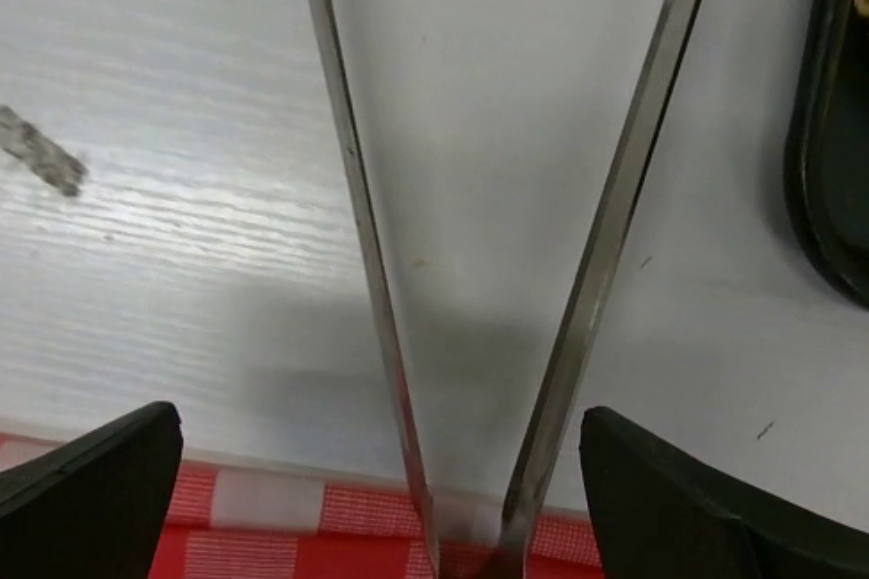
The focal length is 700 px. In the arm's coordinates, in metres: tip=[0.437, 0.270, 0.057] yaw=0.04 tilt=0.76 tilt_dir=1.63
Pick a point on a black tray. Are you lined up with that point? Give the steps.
Black tray: at (864, 171)
Spot straight below the gripper: (386, 389)
Offset right in the image: about 0.119 m
Offset up in the image: about 0.055 m
Image right, in the arm's axes = (cos(yaw), sin(yaw)) = (cos(0.04), sin(0.04)) = (0.999, 0.040)
Image up, in the arm's axes = (-sin(yaw), cos(yaw)) = (-0.040, 0.999)
Move = offset right * image right + offset up * image up = 0.119 * (0.999, 0.040) + 0.055 * (-0.040, 0.999) = (0.117, 0.060) m
Target = tip + move = (0.437, 0.270) + (0.117, 0.060) = (0.554, 0.330) m
Distance to move = sqrt(0.117^2 + 0.060^2) = 0.131 m
Lined up (within 0.02 m)? 0.131 >= 0.02, so no
